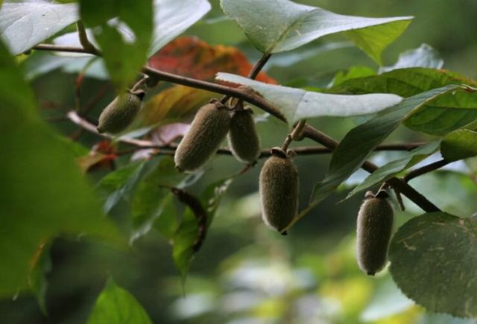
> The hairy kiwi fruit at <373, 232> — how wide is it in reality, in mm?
17 mm
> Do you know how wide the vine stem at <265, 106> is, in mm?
5 mm
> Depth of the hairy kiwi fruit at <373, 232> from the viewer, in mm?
560 mm
